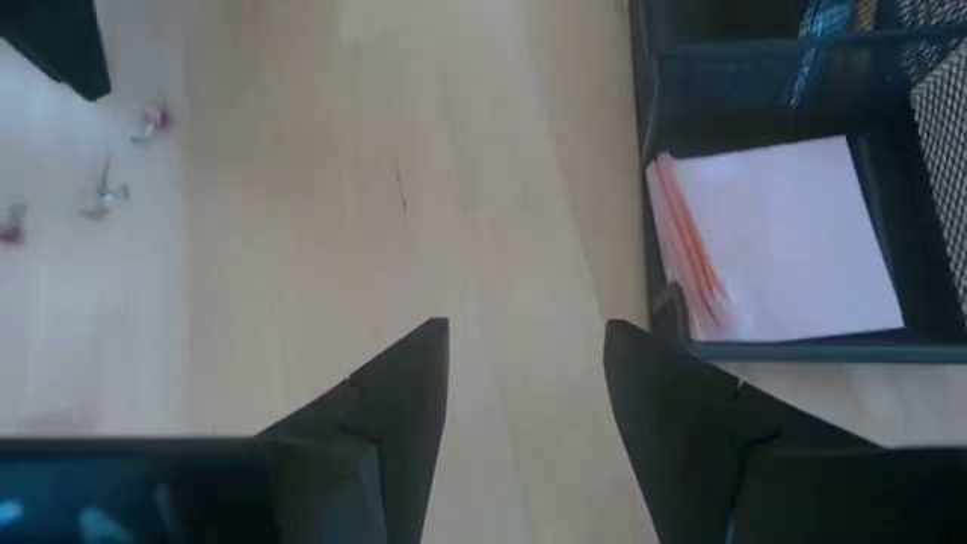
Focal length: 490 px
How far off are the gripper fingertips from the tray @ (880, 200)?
approximately 0.176 meters
